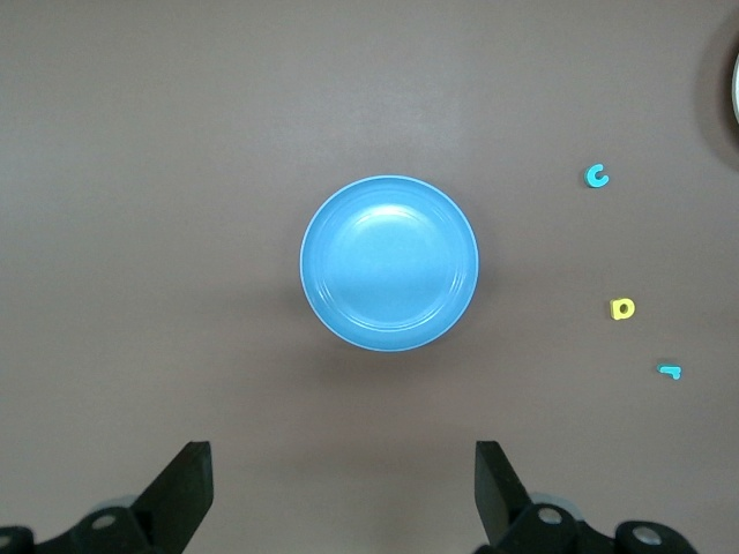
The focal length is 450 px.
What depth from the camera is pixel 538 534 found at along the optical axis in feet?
0.320

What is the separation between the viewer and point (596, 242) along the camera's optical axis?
0.513 meters

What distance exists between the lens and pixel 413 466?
56.6 centimetres

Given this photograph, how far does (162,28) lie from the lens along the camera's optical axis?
1.560 ft

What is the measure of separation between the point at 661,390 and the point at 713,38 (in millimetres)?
398

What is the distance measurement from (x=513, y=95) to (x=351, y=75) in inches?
6.97

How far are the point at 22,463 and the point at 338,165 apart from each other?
55.4cm

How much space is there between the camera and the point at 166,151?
1.638 feet

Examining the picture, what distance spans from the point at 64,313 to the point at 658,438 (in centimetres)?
74.8

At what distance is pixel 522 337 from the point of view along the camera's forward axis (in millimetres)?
535

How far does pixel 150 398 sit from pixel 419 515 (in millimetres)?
373

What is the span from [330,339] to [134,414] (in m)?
0.268

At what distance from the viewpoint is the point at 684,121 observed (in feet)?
1.602

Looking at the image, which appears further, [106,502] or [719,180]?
[106,502]

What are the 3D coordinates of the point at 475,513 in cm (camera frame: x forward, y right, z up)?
(57.6, 13.2, -29.9)

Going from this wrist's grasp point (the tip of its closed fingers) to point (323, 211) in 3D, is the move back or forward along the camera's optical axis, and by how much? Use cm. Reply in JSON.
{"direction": "forward", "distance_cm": 32.8}

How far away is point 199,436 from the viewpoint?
0.561 meters

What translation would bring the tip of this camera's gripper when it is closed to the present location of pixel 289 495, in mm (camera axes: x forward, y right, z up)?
(411, -98, -214)

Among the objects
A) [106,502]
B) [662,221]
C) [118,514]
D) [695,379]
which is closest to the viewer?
[118,514]

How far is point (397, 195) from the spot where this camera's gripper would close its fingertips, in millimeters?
371

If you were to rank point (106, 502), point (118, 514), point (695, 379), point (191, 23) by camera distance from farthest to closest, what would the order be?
point (106, 502), point (695, 379), point (191, 23), point (118, 514)

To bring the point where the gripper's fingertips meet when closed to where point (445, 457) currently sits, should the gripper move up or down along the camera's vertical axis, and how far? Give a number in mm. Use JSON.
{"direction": "down", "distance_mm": 160}

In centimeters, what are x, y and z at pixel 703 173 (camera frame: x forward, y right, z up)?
(49.8, 37.1, 12.2)

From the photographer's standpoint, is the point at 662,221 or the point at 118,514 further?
the point at 662,221

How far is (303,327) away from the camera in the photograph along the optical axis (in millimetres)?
535

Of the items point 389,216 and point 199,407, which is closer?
point 389,216

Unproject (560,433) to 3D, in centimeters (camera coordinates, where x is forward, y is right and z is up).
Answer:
(55.6, 23.4, -18.9)
